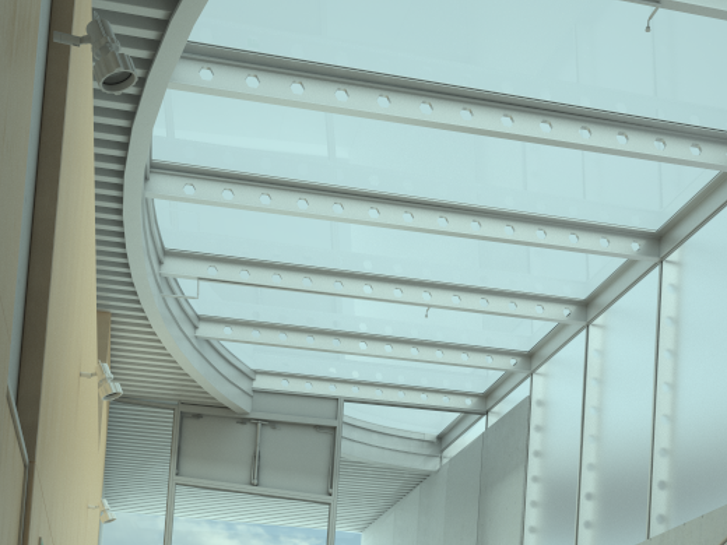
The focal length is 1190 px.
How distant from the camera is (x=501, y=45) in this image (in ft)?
28.9

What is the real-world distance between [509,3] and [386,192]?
2.71m

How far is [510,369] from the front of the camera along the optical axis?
14344 millimetres

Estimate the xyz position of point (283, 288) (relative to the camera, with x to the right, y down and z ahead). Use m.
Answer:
(-0.77, 0.17, 12.27)

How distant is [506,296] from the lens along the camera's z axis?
503 inches

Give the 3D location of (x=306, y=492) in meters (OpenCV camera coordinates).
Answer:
(-0.75, 2.62, 15.08)

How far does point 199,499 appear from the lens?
1470cm

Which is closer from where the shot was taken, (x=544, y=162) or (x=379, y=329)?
(x=544, y=162)

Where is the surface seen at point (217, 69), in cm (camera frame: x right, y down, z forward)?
(-95, -125, 904)

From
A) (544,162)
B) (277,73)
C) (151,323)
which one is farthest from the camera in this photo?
(151,323)

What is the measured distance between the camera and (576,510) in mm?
12067

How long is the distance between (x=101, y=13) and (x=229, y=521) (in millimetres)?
8058

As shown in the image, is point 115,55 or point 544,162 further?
point 544,162

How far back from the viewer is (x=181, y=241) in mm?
11898

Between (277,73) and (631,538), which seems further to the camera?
(631,538)

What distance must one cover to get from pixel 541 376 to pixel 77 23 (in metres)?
9.99

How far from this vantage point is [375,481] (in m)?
15.3

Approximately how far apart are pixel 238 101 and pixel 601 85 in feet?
8.47

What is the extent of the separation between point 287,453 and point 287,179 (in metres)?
5.37

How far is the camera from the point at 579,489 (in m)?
12.1

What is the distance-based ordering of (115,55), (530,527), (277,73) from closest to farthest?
(115,55), (277,73), (530,527)

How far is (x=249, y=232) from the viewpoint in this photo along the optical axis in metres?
11.7

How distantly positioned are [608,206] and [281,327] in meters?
4.42
